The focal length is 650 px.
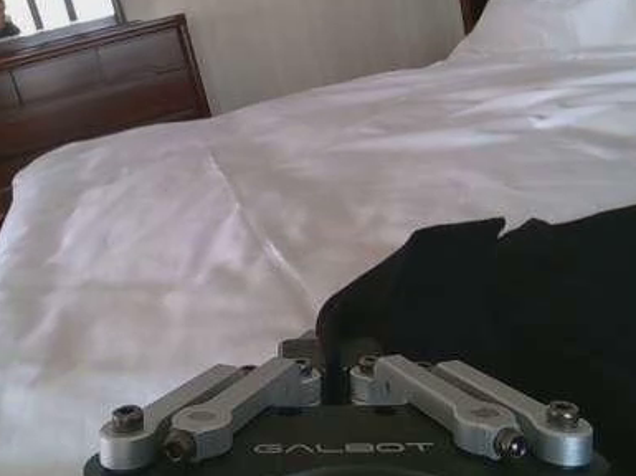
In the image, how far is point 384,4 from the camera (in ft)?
11.375

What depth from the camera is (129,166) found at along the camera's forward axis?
1054mm

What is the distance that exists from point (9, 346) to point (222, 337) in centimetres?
19.7

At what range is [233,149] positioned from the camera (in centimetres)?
97.9

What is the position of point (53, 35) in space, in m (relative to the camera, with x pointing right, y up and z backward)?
(-1.256, 0.962, -2.984)

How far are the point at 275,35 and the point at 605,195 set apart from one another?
119.31 inches

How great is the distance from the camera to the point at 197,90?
9.277 ft

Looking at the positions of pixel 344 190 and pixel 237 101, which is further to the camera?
pixel 237 101

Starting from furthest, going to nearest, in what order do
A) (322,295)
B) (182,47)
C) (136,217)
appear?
(182,47) → (136,217) → (322,295)

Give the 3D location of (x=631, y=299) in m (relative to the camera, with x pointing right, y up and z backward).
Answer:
(0.176, -0.034, -0.376)

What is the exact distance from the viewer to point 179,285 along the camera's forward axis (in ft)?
1.787

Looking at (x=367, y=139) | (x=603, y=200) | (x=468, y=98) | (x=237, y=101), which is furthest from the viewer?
(x=237, y=101)

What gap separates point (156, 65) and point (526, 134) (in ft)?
7.583

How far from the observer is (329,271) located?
0.486m

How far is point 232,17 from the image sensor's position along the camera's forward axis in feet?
10.655

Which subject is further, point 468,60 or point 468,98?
point 468,60

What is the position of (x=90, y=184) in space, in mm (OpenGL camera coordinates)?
(-362, 86, -1017)

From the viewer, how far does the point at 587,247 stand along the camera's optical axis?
0.437 meters

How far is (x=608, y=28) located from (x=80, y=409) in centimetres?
109.9

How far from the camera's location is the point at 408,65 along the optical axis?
3609 millimetres

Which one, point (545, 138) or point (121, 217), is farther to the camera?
point (121, 217)

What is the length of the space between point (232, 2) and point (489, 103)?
2626 mm

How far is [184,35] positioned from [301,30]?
821mm
